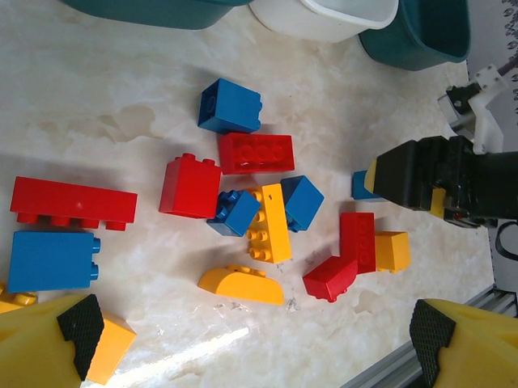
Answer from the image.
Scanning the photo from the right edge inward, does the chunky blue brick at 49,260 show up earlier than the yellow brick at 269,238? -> No.
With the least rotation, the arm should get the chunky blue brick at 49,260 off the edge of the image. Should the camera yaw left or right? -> Right.
